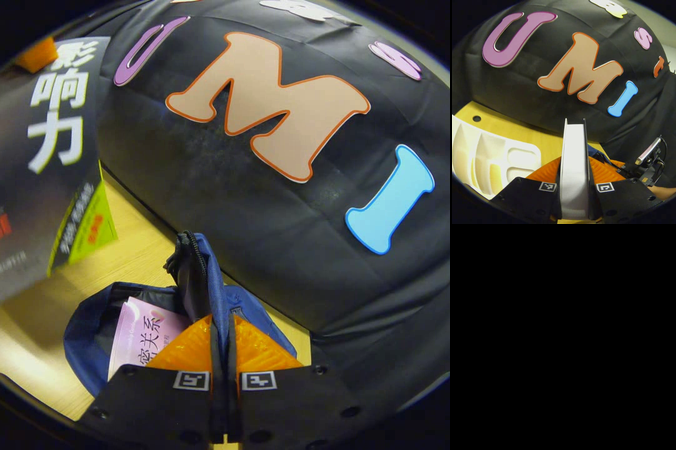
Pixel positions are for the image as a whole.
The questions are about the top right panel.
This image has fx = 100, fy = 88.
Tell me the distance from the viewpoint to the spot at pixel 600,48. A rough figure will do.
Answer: around 32 centimeters
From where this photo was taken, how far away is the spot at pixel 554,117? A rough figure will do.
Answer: around 54 centimeters
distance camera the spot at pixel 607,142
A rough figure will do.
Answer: around 86 centimeters
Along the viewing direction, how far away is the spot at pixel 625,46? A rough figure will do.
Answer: around 32 centimeters
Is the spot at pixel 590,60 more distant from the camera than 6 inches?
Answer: yep
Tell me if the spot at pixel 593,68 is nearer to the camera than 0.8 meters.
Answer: yep
